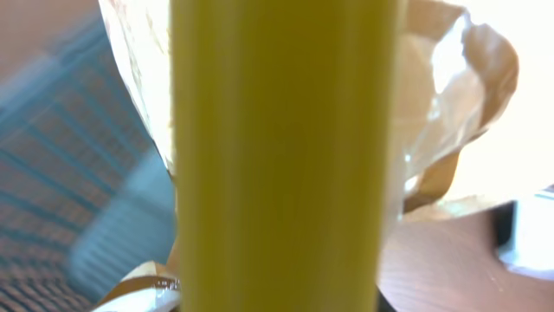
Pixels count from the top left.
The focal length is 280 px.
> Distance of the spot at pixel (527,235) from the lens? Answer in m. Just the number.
0.468
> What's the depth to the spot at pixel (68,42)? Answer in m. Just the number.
0.320
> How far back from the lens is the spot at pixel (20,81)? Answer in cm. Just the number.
29.5
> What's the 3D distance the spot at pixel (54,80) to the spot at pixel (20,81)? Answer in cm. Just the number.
3.1
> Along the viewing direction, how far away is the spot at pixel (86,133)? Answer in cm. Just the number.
39.2
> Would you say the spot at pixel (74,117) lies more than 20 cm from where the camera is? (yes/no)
Yes.
